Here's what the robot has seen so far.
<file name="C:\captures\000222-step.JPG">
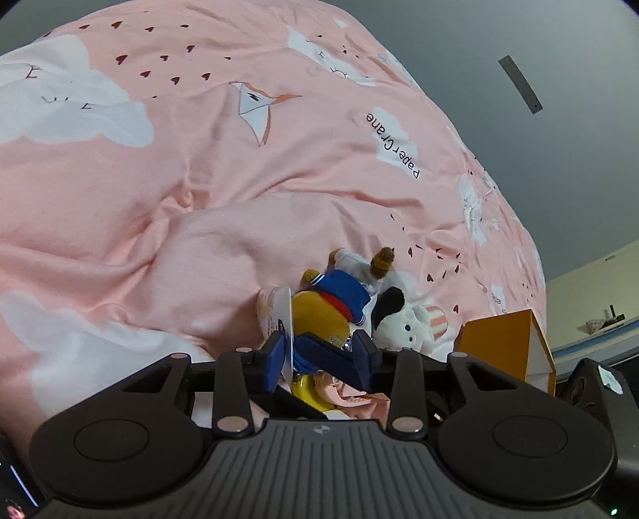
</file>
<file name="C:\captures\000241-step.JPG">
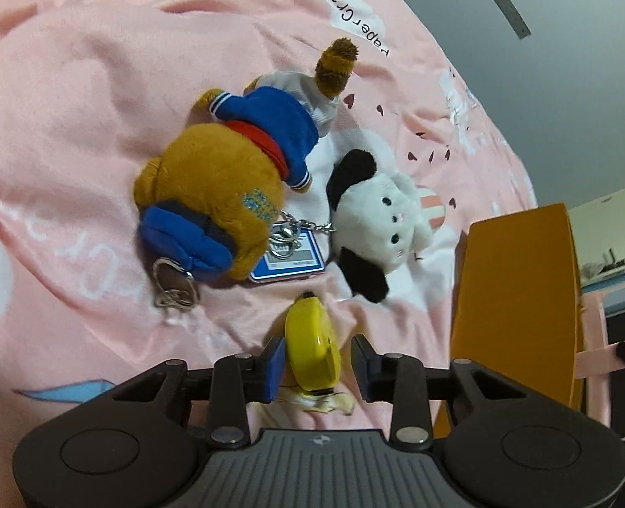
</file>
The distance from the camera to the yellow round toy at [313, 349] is 13 centimeters.
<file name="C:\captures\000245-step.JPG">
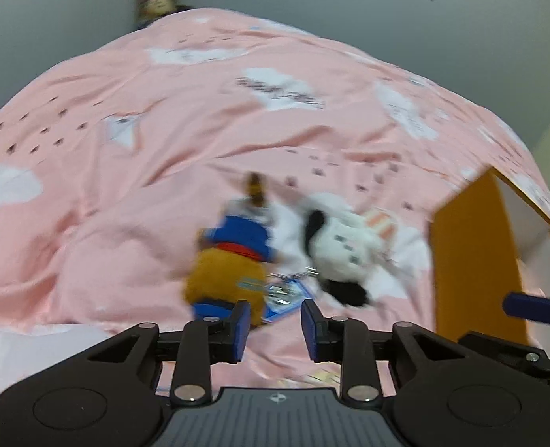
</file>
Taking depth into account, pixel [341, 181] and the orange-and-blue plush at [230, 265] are 21 centimeters apart.
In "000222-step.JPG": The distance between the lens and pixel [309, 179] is 34 centimeters.
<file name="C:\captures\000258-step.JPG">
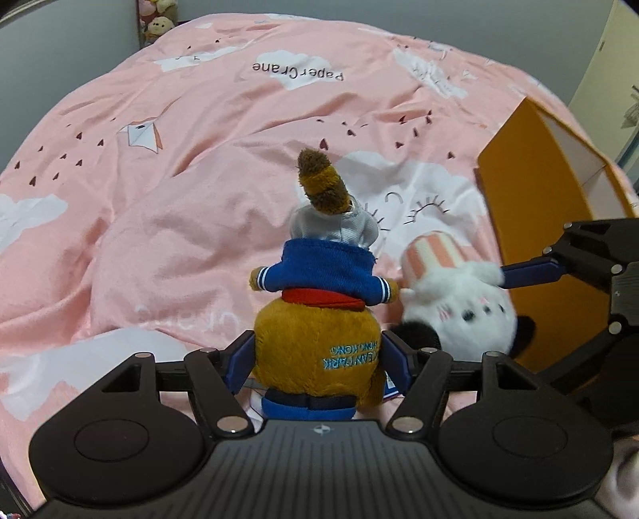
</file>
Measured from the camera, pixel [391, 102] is 45 centimeters away.
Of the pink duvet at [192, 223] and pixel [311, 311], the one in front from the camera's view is pixel [311, 311].
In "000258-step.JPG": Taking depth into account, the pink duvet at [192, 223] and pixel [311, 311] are 15 centimeters apart.
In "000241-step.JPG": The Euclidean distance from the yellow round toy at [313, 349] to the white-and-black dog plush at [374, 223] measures 12 centimeters.
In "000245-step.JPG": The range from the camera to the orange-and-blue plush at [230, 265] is 25 centimeters.
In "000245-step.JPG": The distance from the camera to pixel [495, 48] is 138 centimeters.
